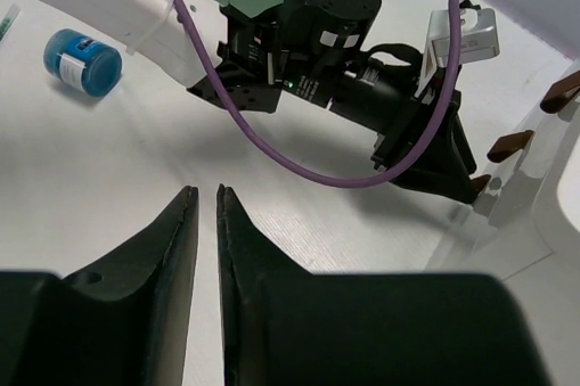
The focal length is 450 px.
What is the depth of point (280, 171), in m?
0.50
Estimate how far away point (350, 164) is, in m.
0.49
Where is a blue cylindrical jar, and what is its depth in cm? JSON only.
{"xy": [83, 62], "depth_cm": 51.9}
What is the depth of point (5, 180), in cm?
51.5
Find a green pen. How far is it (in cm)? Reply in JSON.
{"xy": [15, 9], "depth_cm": 66.5}
